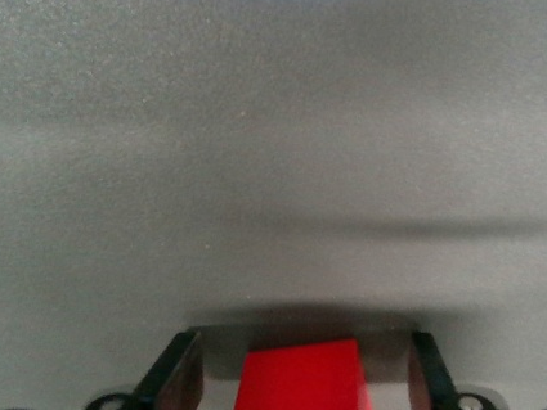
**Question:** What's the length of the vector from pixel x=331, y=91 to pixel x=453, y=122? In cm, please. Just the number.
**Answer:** 3.0

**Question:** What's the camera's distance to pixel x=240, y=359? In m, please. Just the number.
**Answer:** 0.154

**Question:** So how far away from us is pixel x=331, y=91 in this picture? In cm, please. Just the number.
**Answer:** 11.5

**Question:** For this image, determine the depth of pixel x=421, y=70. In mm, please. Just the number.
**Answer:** 111

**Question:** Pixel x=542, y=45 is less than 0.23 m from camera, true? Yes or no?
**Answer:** Yes

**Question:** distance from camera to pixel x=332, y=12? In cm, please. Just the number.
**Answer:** 10.7

